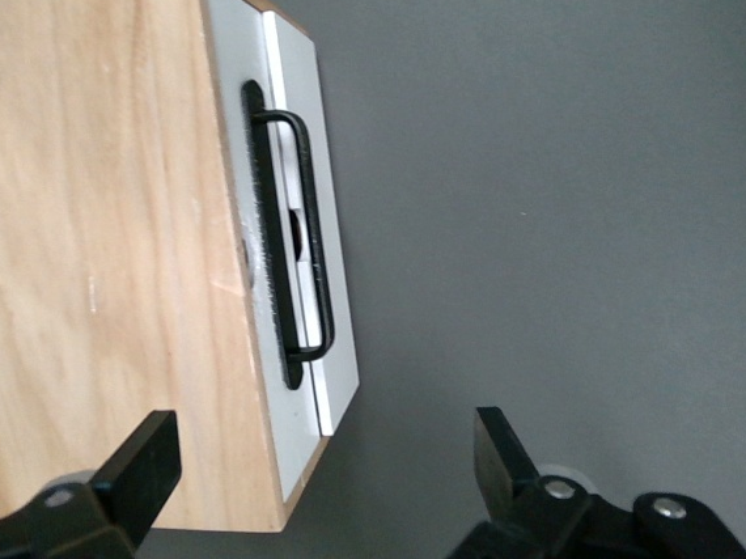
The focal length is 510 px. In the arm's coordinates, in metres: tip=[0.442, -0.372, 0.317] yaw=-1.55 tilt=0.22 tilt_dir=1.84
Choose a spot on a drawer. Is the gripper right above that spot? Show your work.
Drawer: pixel (115, 274)
Spot straight below the gripper: (421, 266)
Offset right in the picture ≈ -0.162 m
Offset up in the picture ≈ 0.031 m
Picture right, in the arm's axes = (cos(yaw), sin(yaw)) = (cos(-1.55), sin(-1.55)) = (0.021, -1.000)
Picture up, in the arm's axes = (-sin(yaw), cos(yaw)) = (1.000, 0.021)
Move = offset right × picture right + offset up × picture up = -0.162 × (0.021, -1.000) + 0.031 × (1.000, 0.021) = (0.028, 0.163) m
New position = tip + move = (0.442, -0.372) + (0.028, 0.163) = (0.470, -0.209) m
Length of the move = √(0.028² + 0.163²) = 0.165 m
Lined up (within 0.02 m)? 0.165 ≥ 0.02, so no
